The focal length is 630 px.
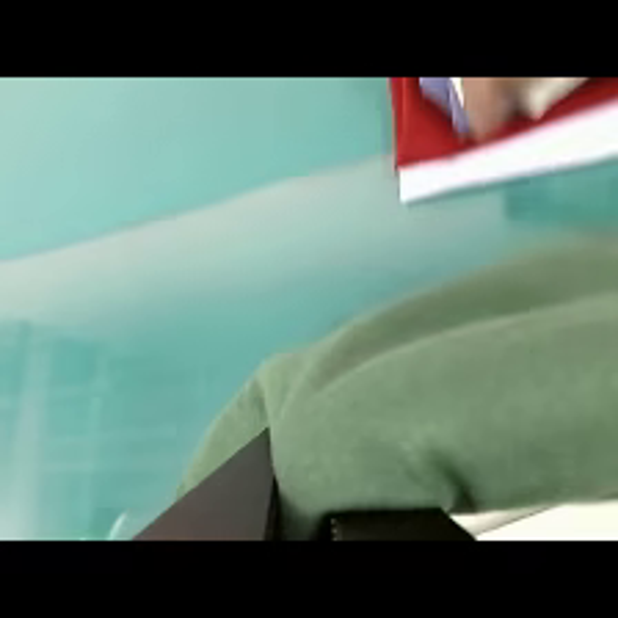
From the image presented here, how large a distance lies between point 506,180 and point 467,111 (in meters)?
0.06

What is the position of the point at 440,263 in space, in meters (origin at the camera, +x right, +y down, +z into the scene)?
(0.128, -0.059, 0.470)

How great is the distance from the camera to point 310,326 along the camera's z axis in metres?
0.50

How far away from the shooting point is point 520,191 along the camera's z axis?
0.46 metres

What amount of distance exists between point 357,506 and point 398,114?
44.6cm

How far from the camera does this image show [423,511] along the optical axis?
0.359ft

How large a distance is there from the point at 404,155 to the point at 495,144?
6.6cm

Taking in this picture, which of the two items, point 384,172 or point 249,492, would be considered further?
point 384,172

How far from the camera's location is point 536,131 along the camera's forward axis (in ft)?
1.49

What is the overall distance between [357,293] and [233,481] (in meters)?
0.38

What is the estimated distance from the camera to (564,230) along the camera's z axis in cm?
43.9

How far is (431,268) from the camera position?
0.47 metres

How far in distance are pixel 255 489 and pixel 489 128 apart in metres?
0.42

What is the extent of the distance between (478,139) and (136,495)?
388 millimetres

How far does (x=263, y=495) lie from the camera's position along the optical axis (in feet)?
0.40

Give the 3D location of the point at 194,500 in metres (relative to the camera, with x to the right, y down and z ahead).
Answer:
(-0.014, 0.029, 0.118)

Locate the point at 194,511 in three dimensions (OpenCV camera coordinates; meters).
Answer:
(-0.013, 0.030, 0.113)

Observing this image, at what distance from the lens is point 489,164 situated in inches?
18.25

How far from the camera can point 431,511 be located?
10.9 cm
